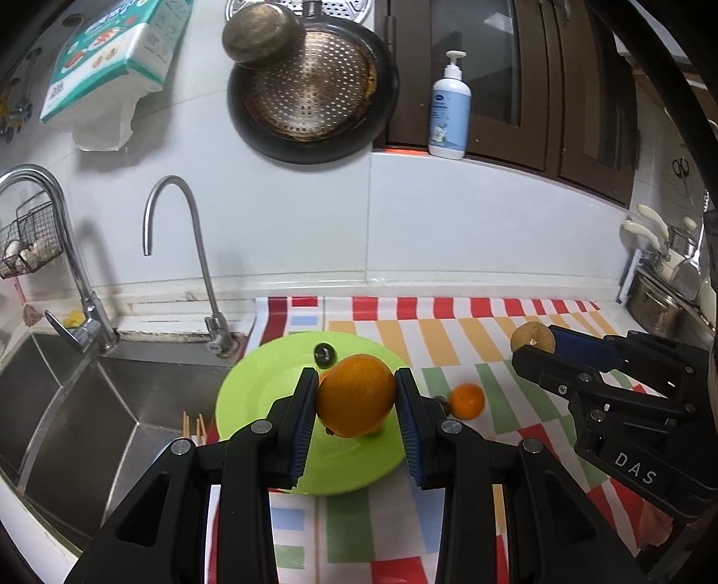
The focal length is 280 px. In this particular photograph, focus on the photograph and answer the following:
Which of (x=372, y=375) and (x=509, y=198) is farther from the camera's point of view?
(x=509, y=198)

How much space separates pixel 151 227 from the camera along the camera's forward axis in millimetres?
177

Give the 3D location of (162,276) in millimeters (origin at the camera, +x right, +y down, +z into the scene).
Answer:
(-351, -53, 410)

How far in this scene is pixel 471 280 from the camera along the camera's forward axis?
461 mm

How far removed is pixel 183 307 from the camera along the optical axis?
0.42 m

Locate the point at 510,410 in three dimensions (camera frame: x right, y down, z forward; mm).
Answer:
(184, 125, 275)

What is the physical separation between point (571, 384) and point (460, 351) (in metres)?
0.28

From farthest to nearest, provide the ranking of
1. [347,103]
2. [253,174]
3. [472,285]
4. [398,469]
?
[472,285], [253,174], [347,103], [398,469]

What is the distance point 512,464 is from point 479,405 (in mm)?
222

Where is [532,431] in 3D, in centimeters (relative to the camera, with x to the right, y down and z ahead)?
(20.2, 14.4, 24.3)

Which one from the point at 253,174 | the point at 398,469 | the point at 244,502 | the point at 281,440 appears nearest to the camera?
the point at 244,502

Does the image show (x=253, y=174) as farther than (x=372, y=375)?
Yes

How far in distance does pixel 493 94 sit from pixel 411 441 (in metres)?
0.57

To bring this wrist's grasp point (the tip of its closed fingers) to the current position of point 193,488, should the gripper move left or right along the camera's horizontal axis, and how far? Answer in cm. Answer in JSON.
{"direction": "left", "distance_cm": 4.2}

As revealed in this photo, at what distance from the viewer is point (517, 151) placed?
0.40 metres

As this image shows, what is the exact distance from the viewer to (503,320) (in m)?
0.43

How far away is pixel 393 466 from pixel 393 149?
16.31 inches

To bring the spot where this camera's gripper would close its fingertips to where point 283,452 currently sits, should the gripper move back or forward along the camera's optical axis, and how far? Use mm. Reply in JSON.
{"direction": "back", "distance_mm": 62}

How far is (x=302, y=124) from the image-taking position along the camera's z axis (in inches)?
11.00

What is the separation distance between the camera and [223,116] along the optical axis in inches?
11.31

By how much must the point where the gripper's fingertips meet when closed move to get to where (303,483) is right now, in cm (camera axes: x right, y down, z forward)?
(-4.4, 11.6, 6.5)

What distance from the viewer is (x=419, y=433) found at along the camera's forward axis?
7.3 centimetres

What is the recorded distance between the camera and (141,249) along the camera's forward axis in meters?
0.38

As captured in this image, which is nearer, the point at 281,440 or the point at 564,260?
the point at 281,440

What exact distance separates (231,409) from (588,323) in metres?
0.65

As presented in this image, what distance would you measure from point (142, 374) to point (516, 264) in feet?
2.21

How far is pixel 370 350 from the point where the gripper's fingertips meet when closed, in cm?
21.6
